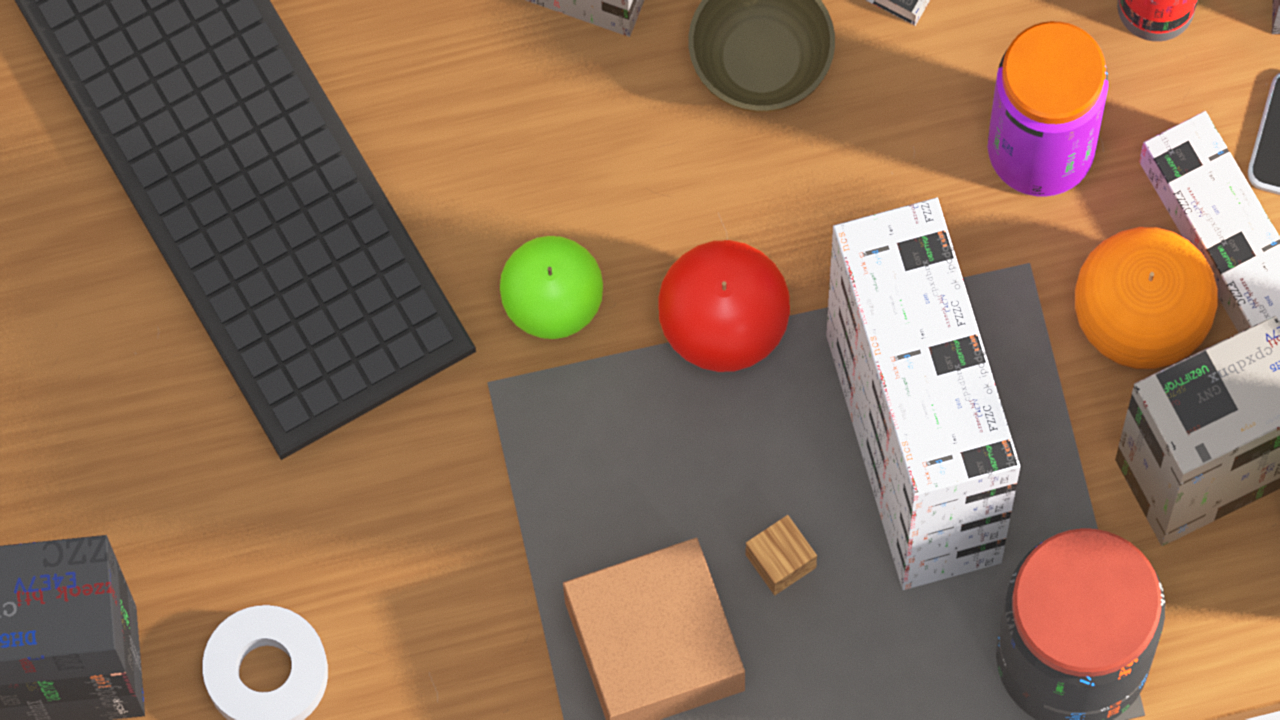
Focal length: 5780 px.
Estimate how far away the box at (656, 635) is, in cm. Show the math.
Actual span ≈ 8.2 cm
Opposite edges: (585, 659), (723, 613)
Apparent span = √((723 - 585)² + (659 - 613)²) = 145 px
Distance = focal length × actual span / apparent span = 5780 × 8.2 / 145 = 326.9 cm
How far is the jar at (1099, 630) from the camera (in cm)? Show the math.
Actual span ≈ 8.7 cm
Opposite edges: (1003, 611), (1158, 642)
Apparent span = √((1158 - 1003)² + (642 - 611)²) = 158 px
Distance = focal length × actual span / apparent span = 5780 × 8.7 / 158 = 318.3 cm
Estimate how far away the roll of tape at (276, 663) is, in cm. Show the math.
Actual span ≈ 7.0 cm
Opposite edges: (203, 663), (326, 663)
Apparent span = 326 - 203 = 123 px
Distance = focal length × actual span / apparent span = 5780 × 7.0 / 123 = 328.9 cm
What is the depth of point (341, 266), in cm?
336.2
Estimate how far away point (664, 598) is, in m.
3.268
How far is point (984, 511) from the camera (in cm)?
319.0
